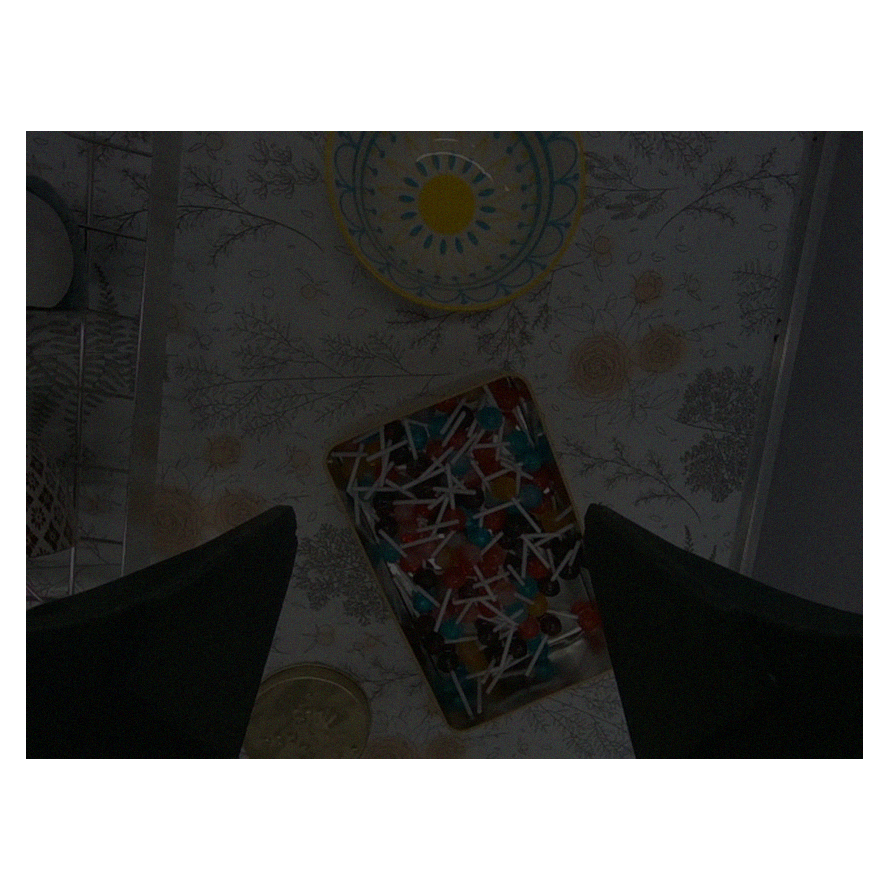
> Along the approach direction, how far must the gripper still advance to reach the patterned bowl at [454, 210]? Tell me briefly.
The approach depth from the fingertips to the patterned bowl at [454, 210] is about 202 millimetres.
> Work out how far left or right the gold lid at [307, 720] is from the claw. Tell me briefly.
Taken left-right from the claw, the gold lid at [307, 720] is located 88 millimetres left.
